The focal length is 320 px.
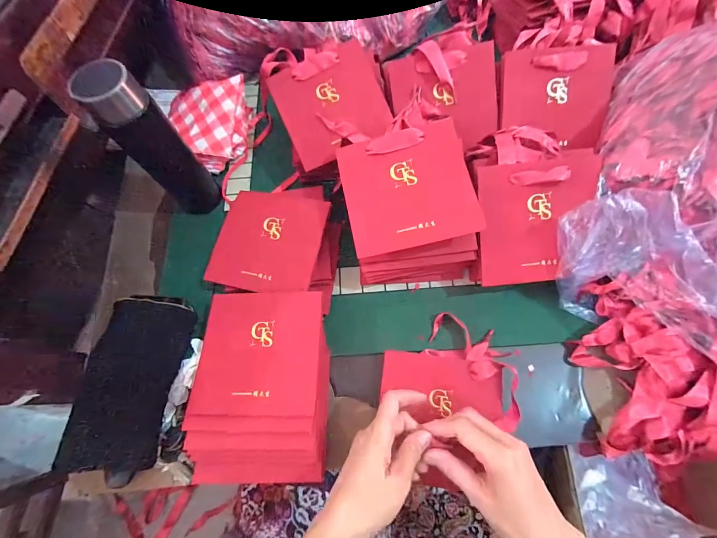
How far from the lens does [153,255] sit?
468 millimetres

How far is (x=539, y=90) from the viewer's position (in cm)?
42.5

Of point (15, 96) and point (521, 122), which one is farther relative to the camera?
point (521, 122)

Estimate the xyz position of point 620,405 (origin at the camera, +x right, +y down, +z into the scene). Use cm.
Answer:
(29.8, 15.6, 36.2)

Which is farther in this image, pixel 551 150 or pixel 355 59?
pixel 355 59

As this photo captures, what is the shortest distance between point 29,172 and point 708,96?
2.338 ft

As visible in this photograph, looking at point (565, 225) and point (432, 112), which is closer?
point (565, 225)

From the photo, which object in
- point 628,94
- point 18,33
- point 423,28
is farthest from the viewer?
point 423,28

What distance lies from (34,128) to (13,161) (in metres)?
0.045

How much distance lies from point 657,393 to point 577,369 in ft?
0.233

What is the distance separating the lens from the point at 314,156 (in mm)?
435

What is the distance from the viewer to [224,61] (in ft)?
1.739

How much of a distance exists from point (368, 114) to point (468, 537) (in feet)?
1.846

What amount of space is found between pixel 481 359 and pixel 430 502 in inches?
8.63

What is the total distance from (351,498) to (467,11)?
0.792 metres

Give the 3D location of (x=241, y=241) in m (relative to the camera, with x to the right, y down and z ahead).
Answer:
(-0.159, -0.037, 0.428)

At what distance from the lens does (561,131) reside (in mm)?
433

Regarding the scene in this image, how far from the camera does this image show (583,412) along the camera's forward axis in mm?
366

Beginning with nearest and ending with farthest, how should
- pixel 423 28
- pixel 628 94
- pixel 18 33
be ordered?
pixel 18 33 < pixel 628 94 < pixel 423 28

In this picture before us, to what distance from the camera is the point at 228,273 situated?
413 millimetres

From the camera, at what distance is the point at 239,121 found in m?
0.520

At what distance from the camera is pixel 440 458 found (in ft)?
0.980

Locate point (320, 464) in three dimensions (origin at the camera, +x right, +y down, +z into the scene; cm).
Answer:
(-4.1, 21.1, 34.1)
